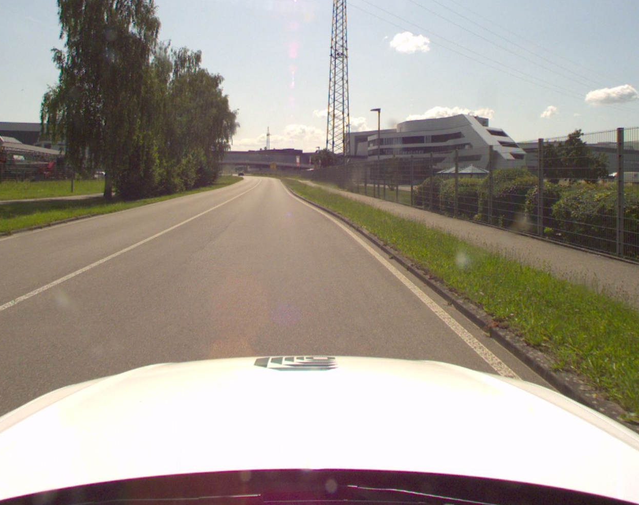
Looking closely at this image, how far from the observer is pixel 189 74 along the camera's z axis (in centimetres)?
3659

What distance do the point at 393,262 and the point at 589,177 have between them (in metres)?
3.93

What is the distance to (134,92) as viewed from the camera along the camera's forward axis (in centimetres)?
2488

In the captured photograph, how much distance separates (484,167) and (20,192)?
96.4 feet

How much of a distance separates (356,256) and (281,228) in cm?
476

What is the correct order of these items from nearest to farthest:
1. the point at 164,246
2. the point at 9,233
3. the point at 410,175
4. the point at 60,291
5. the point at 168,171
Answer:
the point at 60,291, the point at 164,246, the point at 9,233, the point at 410,175, the point at 168,171

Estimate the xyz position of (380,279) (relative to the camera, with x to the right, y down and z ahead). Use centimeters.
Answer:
(82, 34, 715)

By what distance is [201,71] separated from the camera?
181 feet

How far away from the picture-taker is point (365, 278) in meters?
7.26

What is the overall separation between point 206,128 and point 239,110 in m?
22.4

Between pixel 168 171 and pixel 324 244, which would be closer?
pixel 324 244

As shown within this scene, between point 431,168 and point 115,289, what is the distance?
13.7 m

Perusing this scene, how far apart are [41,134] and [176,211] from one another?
42.3ft

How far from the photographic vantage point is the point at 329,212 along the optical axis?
59.5ft

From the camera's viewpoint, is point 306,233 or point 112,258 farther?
point 306,233

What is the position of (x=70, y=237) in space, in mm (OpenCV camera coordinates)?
(-6237, -351, 12059)

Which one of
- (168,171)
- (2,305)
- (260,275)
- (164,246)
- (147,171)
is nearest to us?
(2,305)

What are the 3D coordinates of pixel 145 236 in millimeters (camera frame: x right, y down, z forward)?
(-4354, -392, 12126)

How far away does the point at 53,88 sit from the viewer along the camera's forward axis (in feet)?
86.0

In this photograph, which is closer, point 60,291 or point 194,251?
point 60,291

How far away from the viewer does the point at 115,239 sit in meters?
11.6

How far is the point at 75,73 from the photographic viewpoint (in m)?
24.7

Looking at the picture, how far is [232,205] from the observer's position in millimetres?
23236
